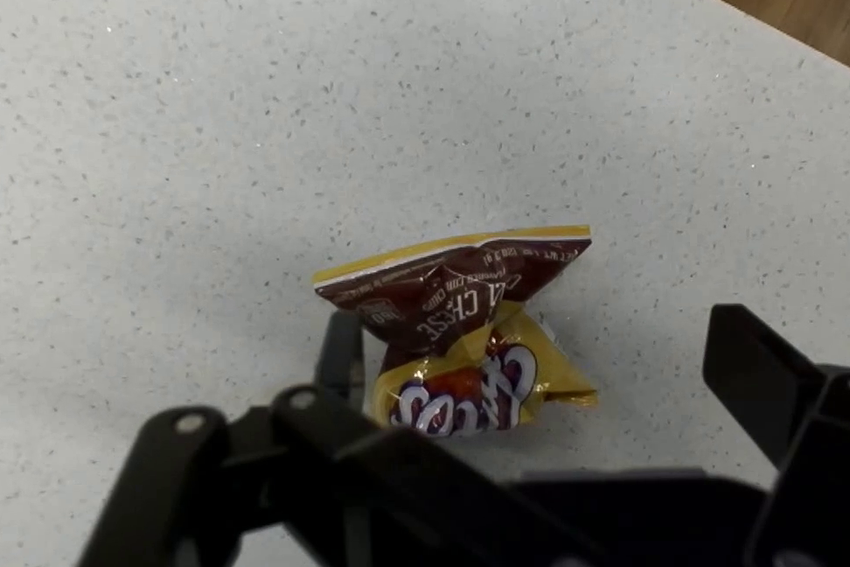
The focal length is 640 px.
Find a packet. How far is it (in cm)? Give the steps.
Pixel: (453, 304)
Endpoints: (449, 237), (472, 431)
Apparent size = sqrt((472 - 449)**2 + (431 - 237)**2) = 195 px
Real size ~ 8.6 cm
Distance = focal length * real size / apparent size = 640 * 8.6 / 195 = 28.2 cm
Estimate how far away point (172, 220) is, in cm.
31.1
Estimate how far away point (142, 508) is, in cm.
8.7
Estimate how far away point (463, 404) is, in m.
0.282
